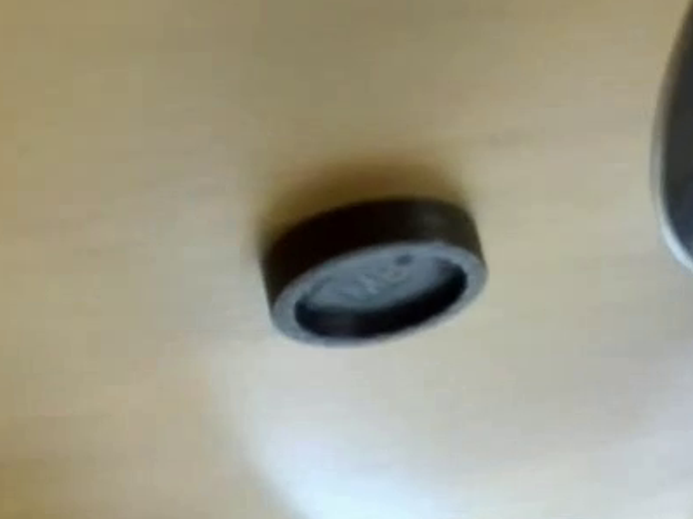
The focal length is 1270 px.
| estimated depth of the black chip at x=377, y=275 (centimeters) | 18.6 |
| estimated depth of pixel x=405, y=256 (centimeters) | 17.7 |
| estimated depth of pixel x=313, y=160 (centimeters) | 16.7 |
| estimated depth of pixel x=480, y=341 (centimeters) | 22.8 |
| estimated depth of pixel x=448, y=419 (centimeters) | 25.9 |
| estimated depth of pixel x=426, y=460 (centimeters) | 27.9 |
